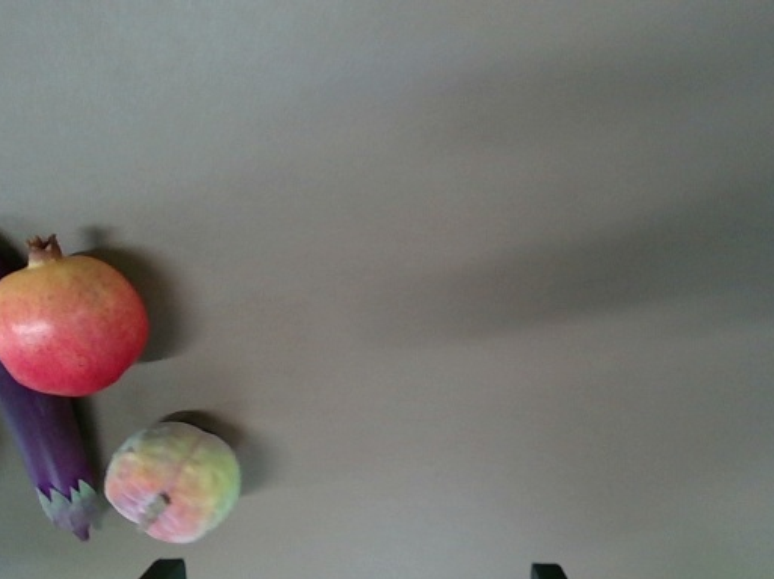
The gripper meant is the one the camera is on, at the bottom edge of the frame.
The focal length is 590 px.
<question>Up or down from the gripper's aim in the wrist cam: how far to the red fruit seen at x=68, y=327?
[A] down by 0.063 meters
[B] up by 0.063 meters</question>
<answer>B</answer>
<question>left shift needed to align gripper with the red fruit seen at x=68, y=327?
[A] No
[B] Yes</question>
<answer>B</answer>
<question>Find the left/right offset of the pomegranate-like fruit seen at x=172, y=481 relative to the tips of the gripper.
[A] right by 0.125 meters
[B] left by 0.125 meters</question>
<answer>B</answer>
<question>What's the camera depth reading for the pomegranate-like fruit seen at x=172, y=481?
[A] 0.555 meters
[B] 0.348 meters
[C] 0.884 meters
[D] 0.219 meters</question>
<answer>B</answer>
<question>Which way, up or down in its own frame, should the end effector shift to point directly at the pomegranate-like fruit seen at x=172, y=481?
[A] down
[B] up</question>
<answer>A</answer>
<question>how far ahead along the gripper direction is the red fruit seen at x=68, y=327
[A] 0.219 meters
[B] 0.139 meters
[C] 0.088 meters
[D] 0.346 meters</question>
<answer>B</answer>
